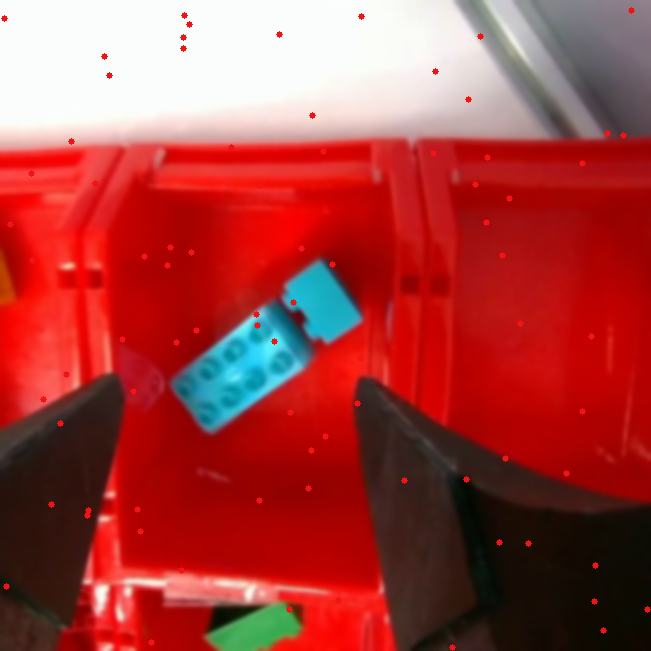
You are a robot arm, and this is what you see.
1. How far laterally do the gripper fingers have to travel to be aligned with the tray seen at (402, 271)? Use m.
0.054 metres right.
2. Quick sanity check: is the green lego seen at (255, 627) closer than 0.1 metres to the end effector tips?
No.
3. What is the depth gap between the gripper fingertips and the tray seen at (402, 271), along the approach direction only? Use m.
0.046 metres.
